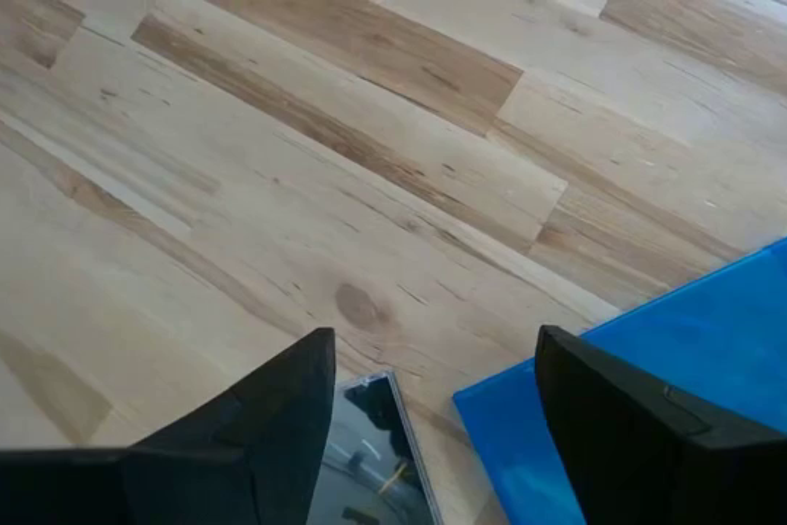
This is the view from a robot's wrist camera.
Is the blue case @ (690, 350) inside 10 cm of the manipulator's finger tips? Yes or no?
Answer:
No.
